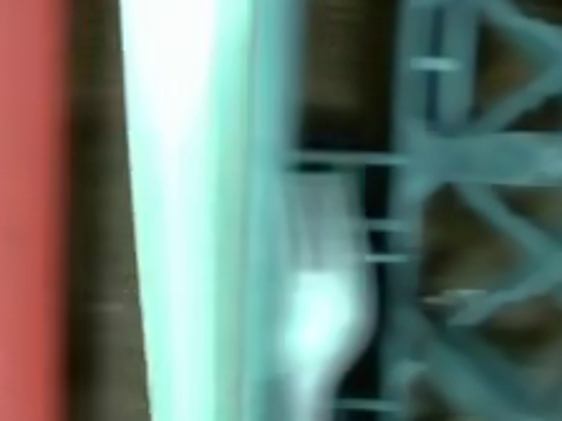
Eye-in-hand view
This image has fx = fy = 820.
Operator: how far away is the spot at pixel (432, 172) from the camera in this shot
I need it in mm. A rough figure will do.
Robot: 232 millimeters
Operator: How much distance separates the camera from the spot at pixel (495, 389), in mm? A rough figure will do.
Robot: 247 millimeters
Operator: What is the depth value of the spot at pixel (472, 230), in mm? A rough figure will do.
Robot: 246 millimeters
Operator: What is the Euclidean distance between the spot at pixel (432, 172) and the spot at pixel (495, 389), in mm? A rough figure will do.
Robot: 68 millimeters
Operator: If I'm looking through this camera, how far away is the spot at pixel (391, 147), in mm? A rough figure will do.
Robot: 243 millimeters
